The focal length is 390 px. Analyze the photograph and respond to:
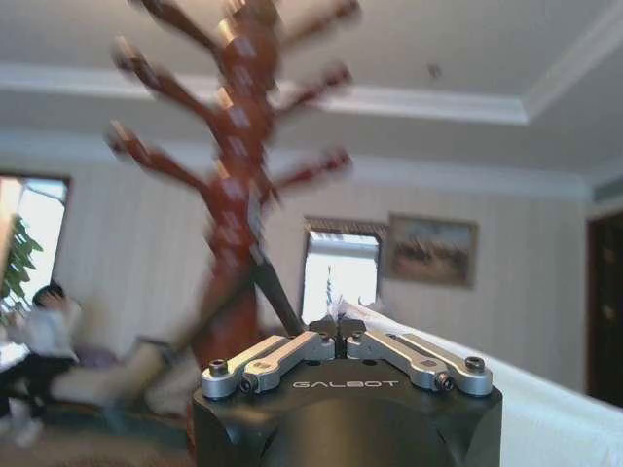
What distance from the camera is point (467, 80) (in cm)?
240.7

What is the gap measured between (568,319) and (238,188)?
3794 millimetres

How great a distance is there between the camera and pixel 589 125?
102.04 inches

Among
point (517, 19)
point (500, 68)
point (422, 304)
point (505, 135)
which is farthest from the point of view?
point (422, 304)

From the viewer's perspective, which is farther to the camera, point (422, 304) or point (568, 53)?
point (422, 304)

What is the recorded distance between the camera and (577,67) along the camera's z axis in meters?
2.035

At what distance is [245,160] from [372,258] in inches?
121.07

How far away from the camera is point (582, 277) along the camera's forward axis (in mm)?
3396

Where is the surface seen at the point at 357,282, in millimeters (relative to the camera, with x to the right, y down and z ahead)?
(397, 393, 3426)

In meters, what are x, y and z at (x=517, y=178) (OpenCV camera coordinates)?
(1.902, -0.559, 3.557)

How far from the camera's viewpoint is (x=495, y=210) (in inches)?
138.79

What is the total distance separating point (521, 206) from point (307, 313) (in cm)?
219.6

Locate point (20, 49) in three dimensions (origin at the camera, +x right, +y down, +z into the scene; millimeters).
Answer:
(-1944, -1262, 2540)

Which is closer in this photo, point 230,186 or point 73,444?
point 230,186

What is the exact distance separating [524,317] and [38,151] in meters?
4.916

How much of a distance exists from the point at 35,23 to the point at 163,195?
1.675m

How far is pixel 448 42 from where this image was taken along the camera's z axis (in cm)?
207.2

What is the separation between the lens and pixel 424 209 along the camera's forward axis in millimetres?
3559

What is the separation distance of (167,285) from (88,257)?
2.766ft

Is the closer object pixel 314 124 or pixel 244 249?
pixel 244 249

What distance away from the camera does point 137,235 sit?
3.654 m

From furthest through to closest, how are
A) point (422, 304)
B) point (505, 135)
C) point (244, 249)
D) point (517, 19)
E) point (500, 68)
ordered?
point (422, 304) > point (505, 135) > point (500, 68) > point (517, 19) > point (244, 249)

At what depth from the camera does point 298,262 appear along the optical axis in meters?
3.543
